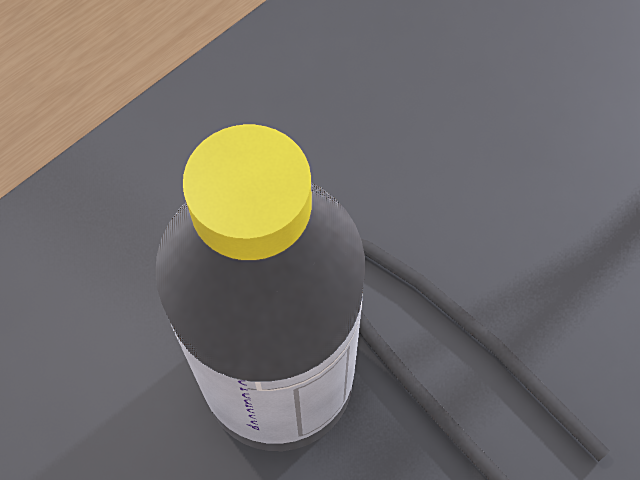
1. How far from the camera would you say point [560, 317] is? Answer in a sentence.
It's 38.7 centimetres away.
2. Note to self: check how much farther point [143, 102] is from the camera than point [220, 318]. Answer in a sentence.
I'd say 18.1 centimetres.
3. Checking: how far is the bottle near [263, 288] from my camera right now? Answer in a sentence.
That's 23.8 centimetres.
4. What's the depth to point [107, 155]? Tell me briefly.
Approximately 41.8 centimetres.
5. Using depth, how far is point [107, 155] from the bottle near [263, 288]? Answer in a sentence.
The distance is about 20.3 centimetres.
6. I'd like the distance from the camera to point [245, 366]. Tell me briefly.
Depth: 25.8 centimetres.
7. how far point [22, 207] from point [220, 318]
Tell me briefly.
Estimated: 19.3 centimetres.
